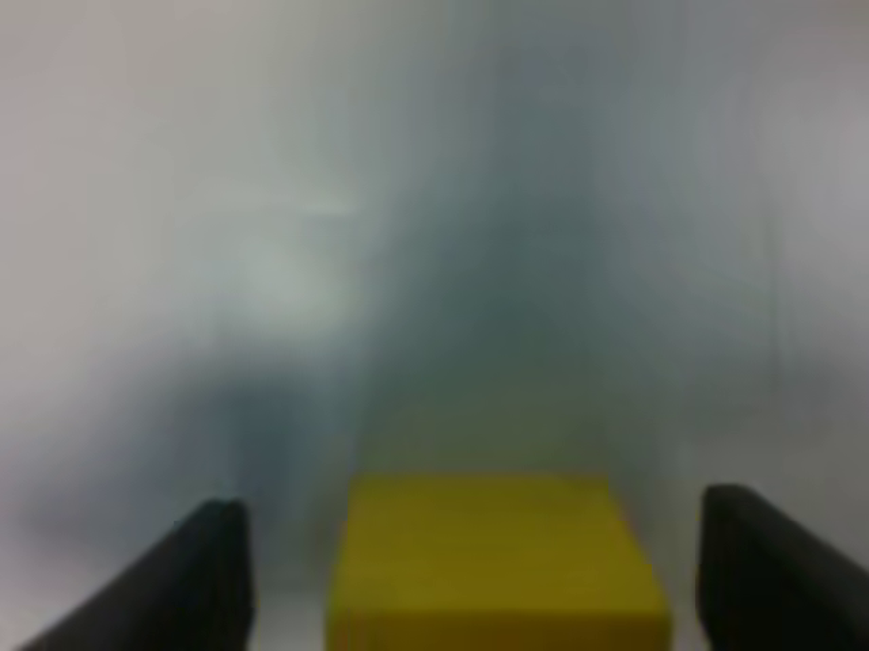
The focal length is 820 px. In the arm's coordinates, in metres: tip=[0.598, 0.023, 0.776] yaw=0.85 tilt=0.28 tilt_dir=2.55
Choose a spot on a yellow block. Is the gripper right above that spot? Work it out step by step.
Yellow block: pixel (496, 563)
Where the gripper would land: (454, 532)
Error right in the image: about 0.005 m
Error up in the image: about 0.002 m
Image right, in the arm's axes = (cos(yaw), sin(yaw)) = (cos(0.85), sin(0.85)) = (0.660, 0.751)
Image up, in the arm's axes = (-sin(yaw), cos(yaw)) = (-0.751, 0.660)
Move = error right * image right + error up * image up = 0.005 * (0.660, 0.751) + 0.002 * (-0.751, 0.660) = (0.002, 0.005) m
New position = tip + move = (0.598, 0.023) + (0.002, 0.005) = (0.600, 0.028) m
Length of the move = sqrt(0.002^2 + 0.005^2) = 0.005 m
Lined up (within 0.02 m)? 0.005 < 0.02, so yes
